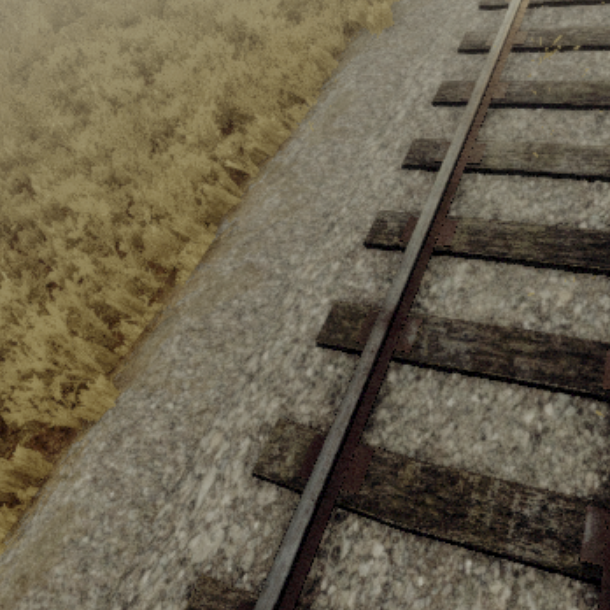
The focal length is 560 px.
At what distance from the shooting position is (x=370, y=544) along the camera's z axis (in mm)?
2929

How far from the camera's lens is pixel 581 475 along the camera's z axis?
286 centimetres

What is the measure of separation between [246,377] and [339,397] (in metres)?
0.76

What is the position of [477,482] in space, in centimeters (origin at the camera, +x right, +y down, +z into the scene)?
(94, 97, 293)

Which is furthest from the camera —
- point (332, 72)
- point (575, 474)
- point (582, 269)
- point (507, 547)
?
point (332, 72)

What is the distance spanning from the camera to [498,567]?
2685 mm

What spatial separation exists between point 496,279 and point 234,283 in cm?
215

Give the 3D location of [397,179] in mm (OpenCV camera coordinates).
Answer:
(819, -1083, 4886)

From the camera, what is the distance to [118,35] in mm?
9248

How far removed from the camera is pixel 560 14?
603 cm

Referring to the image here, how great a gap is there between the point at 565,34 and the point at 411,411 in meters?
4.57

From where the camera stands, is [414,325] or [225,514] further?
[414,325]

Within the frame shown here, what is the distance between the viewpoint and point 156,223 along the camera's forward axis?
6020 millimetres

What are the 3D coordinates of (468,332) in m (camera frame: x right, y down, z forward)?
(1.08, 0.18, 3.58)

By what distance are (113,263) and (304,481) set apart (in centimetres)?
339

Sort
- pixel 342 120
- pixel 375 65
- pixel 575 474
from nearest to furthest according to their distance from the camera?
1. pixel 575 474
2. pixel 342 120
3. pixel 375 65

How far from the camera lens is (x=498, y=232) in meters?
4.09

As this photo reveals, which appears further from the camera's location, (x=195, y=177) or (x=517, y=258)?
(x=195, y=177)

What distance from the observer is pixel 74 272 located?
5694 mm

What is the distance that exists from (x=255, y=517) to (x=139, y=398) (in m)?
1.50

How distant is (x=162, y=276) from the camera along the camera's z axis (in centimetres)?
565

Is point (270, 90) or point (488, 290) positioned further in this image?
point (270, 90)

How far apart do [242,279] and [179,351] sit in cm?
81
